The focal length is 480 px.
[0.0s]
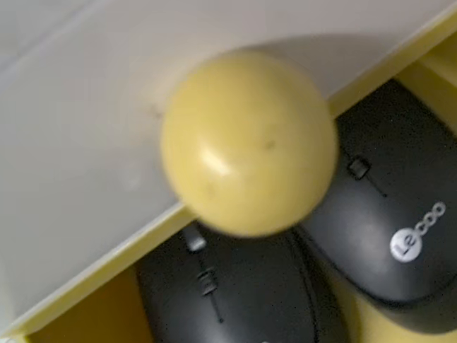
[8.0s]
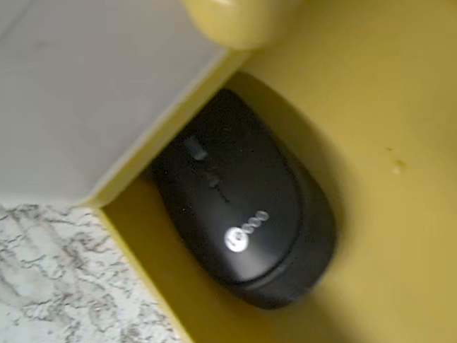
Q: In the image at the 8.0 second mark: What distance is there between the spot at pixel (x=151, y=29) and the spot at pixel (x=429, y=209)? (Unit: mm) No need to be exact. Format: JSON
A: {"result_mm": 132}
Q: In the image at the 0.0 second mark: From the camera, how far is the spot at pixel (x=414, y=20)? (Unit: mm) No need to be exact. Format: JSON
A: {"result_mm": 96}
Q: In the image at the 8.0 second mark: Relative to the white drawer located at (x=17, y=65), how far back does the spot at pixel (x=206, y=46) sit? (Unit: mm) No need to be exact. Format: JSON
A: {"result_mm": 23}
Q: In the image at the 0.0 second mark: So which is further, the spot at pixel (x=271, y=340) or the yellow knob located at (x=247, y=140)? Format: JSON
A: {"result": "spot at pixel (x=271, y=340)"}
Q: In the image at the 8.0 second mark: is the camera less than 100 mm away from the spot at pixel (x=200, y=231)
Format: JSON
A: {"result": false}
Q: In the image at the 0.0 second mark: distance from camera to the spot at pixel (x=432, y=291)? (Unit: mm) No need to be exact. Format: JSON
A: {"result_mm": 127}
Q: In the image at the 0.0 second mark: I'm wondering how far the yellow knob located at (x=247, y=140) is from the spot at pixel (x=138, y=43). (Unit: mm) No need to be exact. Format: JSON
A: {"result_mm": 19}
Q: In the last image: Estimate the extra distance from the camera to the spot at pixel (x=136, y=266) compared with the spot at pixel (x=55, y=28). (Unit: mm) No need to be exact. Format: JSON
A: {"result_mm": 70}
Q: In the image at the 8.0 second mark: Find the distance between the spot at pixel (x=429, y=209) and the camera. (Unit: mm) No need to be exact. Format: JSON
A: {"result_mm": 198}
